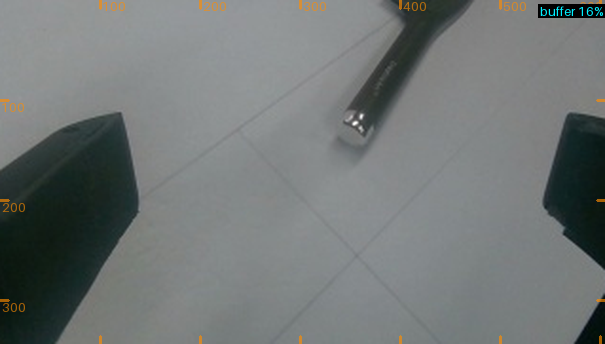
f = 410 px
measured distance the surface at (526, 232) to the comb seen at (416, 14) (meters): 0.150
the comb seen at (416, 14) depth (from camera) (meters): 0.263
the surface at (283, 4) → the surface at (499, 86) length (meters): 0.151
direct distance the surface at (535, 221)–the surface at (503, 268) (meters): 0.037
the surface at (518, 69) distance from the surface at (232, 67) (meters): 0.189
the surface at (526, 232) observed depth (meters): 0.226
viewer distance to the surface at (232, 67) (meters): 0.242
